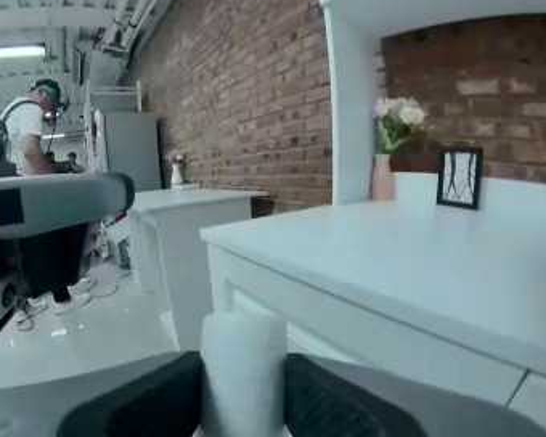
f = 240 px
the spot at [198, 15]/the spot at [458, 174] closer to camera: The spot at [458, 174]
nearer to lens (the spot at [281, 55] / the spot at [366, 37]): The spot at [366, 37]
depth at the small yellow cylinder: No small yellow cylinder visible
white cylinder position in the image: [246, 383]
